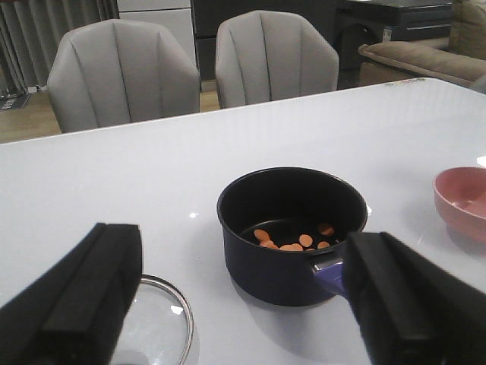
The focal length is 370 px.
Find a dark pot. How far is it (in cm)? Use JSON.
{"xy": [285, 201], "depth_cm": 51.7}
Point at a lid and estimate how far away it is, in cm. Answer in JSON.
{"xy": [156, 336], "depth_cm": 38.9}
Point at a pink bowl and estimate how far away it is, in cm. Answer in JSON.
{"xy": [459, 186], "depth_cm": 54.1}
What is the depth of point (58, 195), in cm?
63.0
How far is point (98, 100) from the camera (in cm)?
122.1
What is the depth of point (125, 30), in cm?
123.5
